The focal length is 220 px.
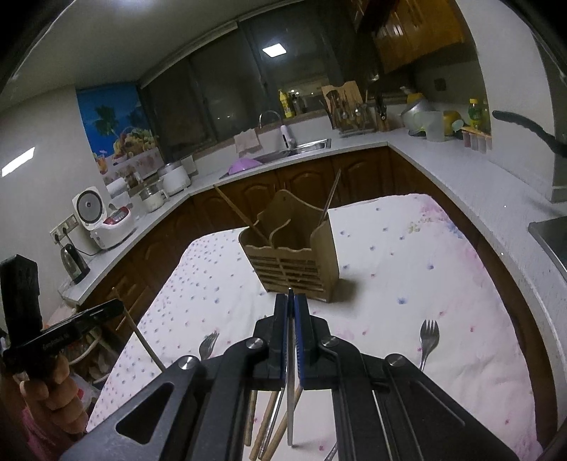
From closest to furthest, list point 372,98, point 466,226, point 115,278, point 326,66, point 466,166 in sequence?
point 466,226 < point 466,166 < point 115,278 < point 372,98 < point 326,66

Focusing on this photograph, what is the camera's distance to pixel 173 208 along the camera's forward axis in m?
1.36

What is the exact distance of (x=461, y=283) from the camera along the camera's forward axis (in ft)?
0.93

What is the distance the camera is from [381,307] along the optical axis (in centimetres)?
31.9

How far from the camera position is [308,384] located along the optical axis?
6.2cm

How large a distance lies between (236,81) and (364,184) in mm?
1539

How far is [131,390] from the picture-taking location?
0.28m

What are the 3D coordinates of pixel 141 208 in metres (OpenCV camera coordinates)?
(-1.224, -0.292, 1.519)

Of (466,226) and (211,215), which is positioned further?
(211,215)

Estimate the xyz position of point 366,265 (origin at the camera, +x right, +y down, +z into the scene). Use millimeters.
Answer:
(155, 43, 410)

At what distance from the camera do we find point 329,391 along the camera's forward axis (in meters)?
0.23

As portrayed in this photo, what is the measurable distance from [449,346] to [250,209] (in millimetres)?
1429

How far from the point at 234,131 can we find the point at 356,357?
220.2 cm

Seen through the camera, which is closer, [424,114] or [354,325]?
[354,325]

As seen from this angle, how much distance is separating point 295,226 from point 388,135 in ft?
4.00

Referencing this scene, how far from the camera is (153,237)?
1176mm

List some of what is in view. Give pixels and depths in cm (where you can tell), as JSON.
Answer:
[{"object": "metal chopstick", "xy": [291, 389]}, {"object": "rice cooker", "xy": [102, 220]}, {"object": "holder", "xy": [294, 258], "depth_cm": 34.0}, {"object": "fork", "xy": [428, 339], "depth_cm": 23.9}]

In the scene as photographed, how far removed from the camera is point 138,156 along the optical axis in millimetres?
1720
